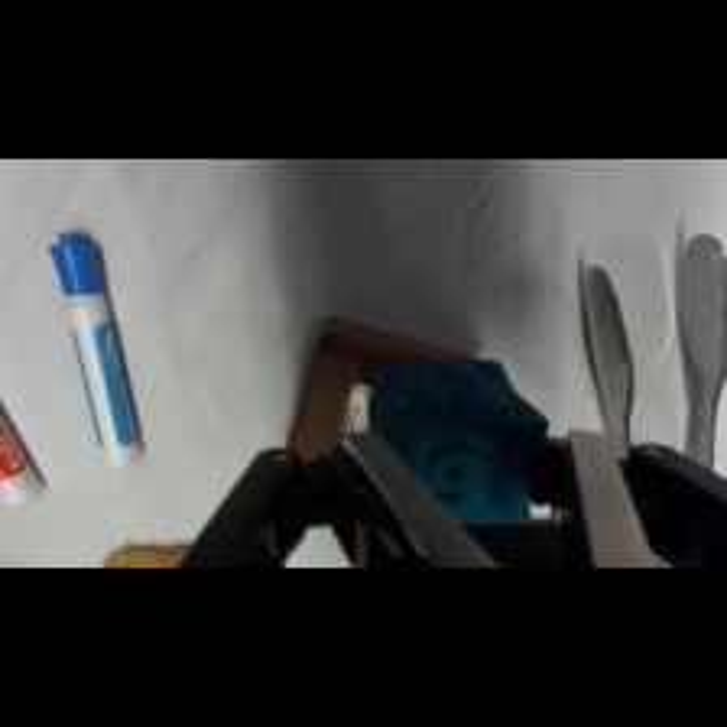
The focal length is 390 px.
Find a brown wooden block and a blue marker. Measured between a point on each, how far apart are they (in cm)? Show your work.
Brown wooden block: at (332, 378), depth ≈ 17.8 cm
Blue marker: at (92, 358), depth ≈ 19.7 cm
Gap in the image plane ≈ 12.3 cm
Depth gap = 19.7 − 17.8 = 1.9 cm
Total distance = √(gap in the image plane² + depth gap²) = √(12.3² + 1.9²) = 12.4 cm
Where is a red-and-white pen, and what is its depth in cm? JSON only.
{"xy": [14, 459], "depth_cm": 21.9}
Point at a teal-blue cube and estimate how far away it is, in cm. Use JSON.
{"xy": [462, 430], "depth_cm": 11.6}
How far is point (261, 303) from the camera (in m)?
0.206
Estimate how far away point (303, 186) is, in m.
0.190
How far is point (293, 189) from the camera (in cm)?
19.1
